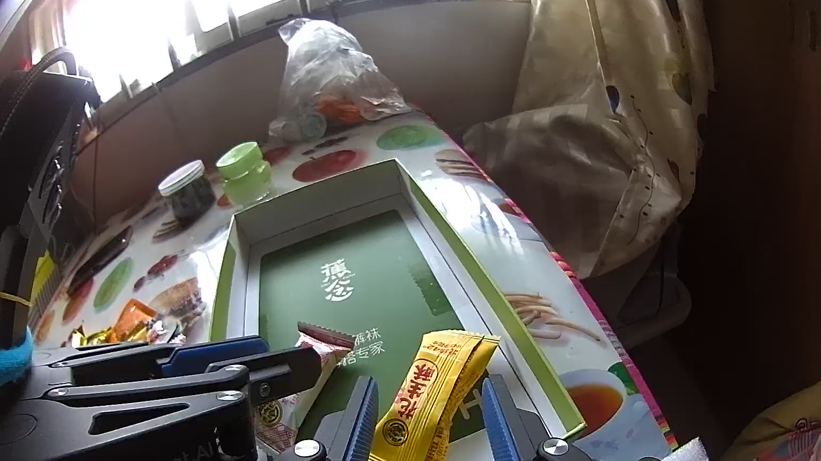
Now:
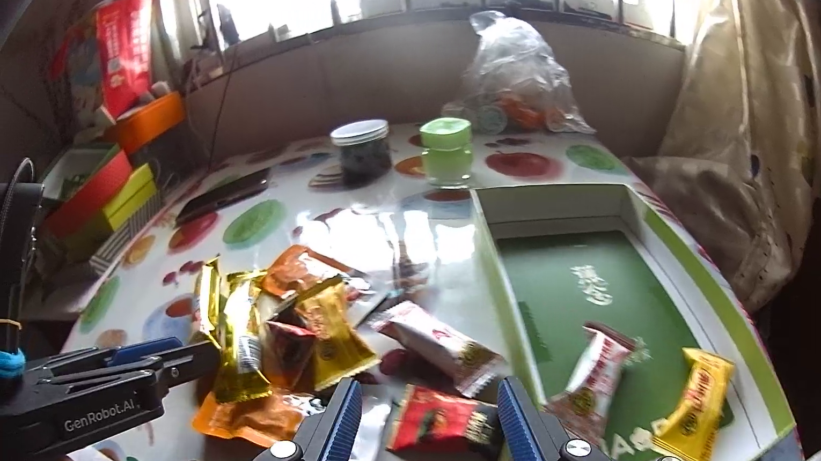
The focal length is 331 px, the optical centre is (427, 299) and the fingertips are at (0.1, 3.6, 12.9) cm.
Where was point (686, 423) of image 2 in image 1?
[392, 431]
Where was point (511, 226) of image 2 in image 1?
[283, 236]
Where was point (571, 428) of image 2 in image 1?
[264, 438]
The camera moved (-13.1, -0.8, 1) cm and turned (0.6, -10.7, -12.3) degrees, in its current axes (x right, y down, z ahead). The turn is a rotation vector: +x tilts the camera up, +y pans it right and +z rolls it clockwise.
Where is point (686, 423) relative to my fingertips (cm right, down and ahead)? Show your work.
Match in image 1: (392, 431)
Lens distortion: too large to triangulate
Depth ≈ 11.7 cm
Right of the camera ≈ 12.8 cm
Down from the camera ≈ 6.2 cm
Offset = (right, down, depth) - fingertips = (12.8, 6.2, 11.7) - (0.1, 3.6, 12.9) = (12.7, 2.6, -1.2) cm
Would the fingertips close on that exact spot? no
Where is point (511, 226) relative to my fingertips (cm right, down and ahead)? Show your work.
Match in image 1: (283, 236)
Lens distortion: too large to triangulate
Depth ≈ 26.5 cm
Right of the camera ≈ 7.1 cm
Down from the camera ≈ -6.1 cm
Offset = (right, down, depth) - fingertips = (7.1, -6.1, 26.5) - (0.1, 3.6, 12.9) = (7.0, -9.7, 13.6) cm
Would the fingertips close on that exact spot? no
